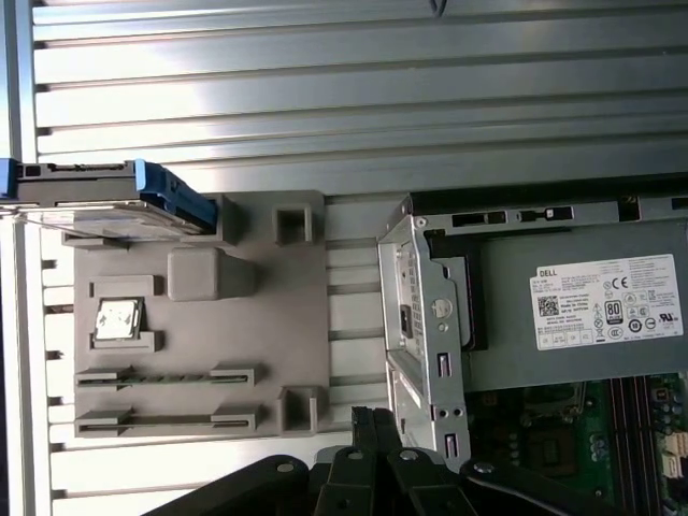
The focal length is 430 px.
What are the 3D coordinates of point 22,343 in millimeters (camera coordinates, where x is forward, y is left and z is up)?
(368, 282, -70)

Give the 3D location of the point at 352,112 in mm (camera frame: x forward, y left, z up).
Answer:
(382, -7, 136)

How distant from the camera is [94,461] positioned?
1.200 ft

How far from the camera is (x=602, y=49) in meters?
0.388

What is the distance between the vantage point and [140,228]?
296 mm

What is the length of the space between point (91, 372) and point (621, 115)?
1.686 ft

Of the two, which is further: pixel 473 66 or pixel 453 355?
pixel 473 66

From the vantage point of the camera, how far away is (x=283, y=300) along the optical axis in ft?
1.206

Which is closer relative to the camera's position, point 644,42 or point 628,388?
point 628,388

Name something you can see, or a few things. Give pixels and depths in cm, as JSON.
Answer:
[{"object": "small square chip", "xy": [116, 318], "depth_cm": 35.4}, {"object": "grey tray", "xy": [291, 324], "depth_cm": 36.7}, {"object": "disk", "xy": [91, 198], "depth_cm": 21.9}]

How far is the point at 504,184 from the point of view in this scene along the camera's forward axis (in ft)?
1.249

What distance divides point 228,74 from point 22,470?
1.280ft

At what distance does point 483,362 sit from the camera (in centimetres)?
21.5

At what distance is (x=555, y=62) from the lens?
386mm

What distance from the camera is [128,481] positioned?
365 mm

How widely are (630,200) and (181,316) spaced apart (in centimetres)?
33.2

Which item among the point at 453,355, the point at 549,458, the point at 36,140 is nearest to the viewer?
the point at 453,355

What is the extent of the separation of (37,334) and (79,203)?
219mm
